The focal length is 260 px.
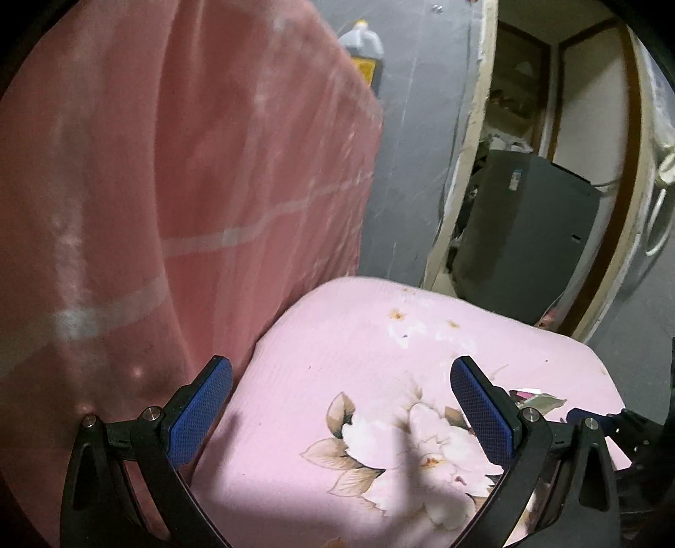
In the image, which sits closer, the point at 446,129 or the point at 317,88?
the point at 317,88

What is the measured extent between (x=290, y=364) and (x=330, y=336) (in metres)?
0.044

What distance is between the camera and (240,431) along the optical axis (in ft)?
0.426

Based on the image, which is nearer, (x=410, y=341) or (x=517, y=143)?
(x=410, y=341)

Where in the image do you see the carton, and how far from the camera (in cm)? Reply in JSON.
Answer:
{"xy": [525, 394], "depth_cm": 18.2}

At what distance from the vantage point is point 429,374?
19.2 cm

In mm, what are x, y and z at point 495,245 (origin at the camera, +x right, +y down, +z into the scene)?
(709, -176, 1016)

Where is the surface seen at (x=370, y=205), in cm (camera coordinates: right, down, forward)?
(8.0, -20.3, 64.0)

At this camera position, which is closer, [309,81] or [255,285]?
[309,81]

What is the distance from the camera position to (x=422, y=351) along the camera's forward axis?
212 mm

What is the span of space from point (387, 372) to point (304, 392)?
0.066 m

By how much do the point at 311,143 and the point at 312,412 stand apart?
7.11 inches

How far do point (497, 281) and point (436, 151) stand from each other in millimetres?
741

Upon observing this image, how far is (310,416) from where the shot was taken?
0.474 feet

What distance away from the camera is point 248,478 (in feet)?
0.341

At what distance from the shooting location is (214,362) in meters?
0.096

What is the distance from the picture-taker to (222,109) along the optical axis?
0.068m

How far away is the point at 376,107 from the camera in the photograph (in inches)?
13.44
